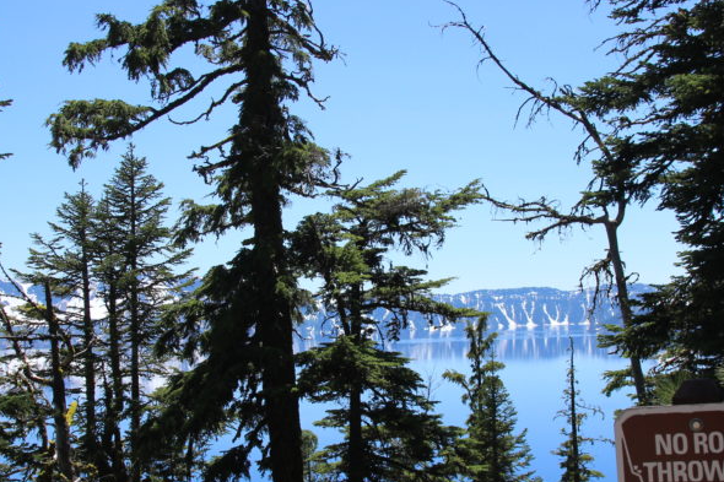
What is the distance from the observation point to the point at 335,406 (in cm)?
1665

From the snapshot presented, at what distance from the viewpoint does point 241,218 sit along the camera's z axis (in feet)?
45.6

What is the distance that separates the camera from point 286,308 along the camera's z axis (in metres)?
13.1

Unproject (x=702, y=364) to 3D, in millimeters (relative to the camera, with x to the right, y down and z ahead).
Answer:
(4908, 1800, 9974)

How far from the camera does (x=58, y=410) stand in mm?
9026

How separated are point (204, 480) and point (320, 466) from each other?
3452 millimetres

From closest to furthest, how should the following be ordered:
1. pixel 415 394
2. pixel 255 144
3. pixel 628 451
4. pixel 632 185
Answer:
pixel 628 451
pixel 632 185
pixel 255 144
pixel 415 394

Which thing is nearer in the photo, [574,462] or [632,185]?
[632,185]

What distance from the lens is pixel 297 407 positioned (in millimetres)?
13507

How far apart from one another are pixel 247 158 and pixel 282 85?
172cm

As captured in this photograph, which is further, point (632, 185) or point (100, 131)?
point (100, 131)

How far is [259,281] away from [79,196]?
1154cm

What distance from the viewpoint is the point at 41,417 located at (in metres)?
9.52

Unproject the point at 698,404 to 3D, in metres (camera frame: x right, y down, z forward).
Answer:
(0.98, 0.48, 2.00)

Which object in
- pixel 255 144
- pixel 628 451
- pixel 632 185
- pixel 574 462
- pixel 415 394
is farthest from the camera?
pixel 574 462

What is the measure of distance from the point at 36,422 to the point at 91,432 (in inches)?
319

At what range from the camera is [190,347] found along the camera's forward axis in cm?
1392

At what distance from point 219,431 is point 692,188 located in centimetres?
897

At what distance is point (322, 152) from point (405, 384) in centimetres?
546

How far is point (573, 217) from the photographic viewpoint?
952 centimetres

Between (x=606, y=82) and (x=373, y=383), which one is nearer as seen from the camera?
(x=606, y=82)

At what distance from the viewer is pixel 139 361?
20897mm

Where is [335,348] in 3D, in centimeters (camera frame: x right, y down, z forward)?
(-51, 209, 1326)
